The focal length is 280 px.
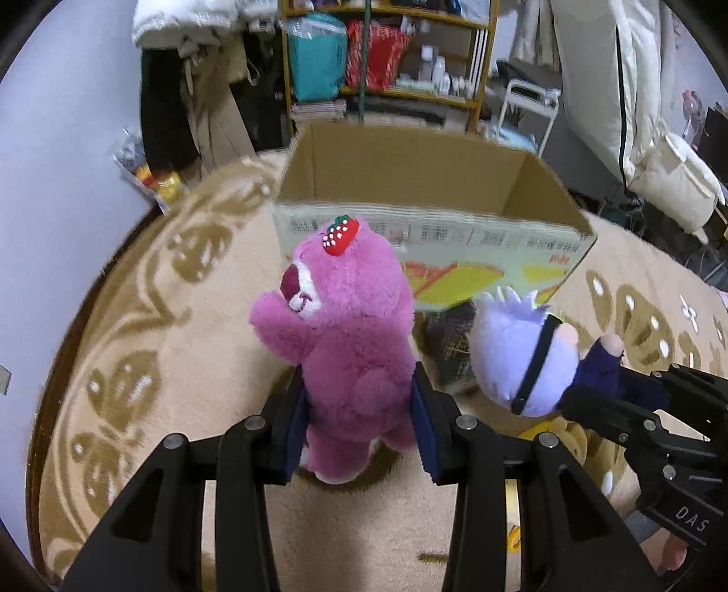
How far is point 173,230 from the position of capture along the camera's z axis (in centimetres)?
33.2

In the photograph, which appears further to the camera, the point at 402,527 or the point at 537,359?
the point at 402,527

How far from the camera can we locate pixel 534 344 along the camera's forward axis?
0.109 m

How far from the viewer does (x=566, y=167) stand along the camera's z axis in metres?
1.058

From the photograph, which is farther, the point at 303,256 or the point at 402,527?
the point at 402,527

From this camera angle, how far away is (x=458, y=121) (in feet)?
2.885

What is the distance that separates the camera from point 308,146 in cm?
23.4

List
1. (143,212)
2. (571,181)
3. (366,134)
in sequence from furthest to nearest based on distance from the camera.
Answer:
(571,181), (143,212), (366,134)

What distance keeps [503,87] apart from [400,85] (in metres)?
0.367

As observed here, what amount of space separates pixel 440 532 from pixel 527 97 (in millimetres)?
1006

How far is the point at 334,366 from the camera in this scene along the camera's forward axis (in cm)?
9.9

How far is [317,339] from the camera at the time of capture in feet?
0.352

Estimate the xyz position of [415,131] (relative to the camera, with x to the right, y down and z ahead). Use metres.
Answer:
(0.055, -0.162, 0.238)

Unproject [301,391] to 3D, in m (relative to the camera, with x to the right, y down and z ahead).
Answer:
(-0.021, 0.034, 0.097)

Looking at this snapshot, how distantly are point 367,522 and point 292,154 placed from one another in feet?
0.894

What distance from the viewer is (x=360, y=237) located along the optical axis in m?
0.108

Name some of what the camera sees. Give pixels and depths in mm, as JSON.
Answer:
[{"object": "cardboard box", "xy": [427, 214], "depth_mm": 152}, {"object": "pink plush bear", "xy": [346, 337], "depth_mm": 104}, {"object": "darker pack", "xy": [447, 346], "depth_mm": 203}]

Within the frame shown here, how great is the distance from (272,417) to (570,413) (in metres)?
0.134
